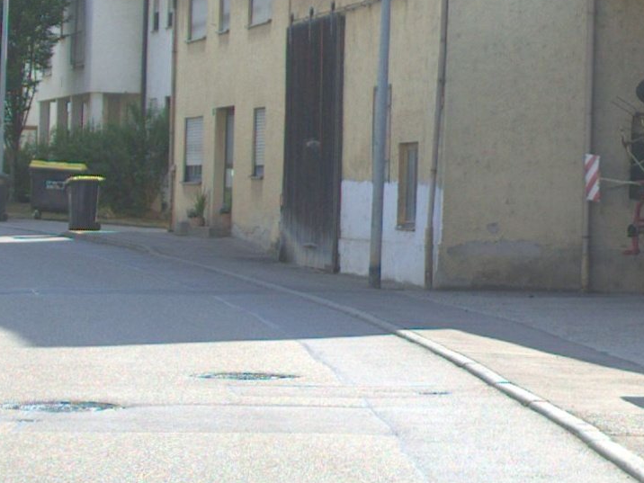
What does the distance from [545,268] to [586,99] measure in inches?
89.8

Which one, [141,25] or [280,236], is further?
[141,25]

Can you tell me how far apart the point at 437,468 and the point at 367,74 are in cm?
3042

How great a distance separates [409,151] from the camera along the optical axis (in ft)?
132

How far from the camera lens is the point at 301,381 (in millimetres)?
22410

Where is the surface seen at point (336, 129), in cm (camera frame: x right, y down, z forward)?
(24, -174, 4791)

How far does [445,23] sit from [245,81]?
15.0 m

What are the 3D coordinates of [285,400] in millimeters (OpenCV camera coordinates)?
(-243, 1048, 20483)

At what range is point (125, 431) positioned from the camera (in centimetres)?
1799

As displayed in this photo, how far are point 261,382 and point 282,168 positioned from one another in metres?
30.8

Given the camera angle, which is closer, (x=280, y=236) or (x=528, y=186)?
(x=528, y=186)

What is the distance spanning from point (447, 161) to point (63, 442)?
24461 mm

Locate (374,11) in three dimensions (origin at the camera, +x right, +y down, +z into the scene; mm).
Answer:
(789, -3399, 45856)

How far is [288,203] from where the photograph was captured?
52.1 m

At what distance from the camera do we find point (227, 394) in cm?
2111

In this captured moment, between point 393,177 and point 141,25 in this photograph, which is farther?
point 141,25

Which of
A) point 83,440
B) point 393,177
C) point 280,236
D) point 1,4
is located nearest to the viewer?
point 83,440

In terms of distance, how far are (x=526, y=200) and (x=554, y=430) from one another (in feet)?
73.4

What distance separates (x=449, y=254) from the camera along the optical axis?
41.2 meters

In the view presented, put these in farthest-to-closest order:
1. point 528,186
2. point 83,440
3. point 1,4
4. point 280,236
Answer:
point 1,4, point 280,236, point 528,186, point 83,440

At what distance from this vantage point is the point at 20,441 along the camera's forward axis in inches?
675

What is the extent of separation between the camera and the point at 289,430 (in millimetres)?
18092

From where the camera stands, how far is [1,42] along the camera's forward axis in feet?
254
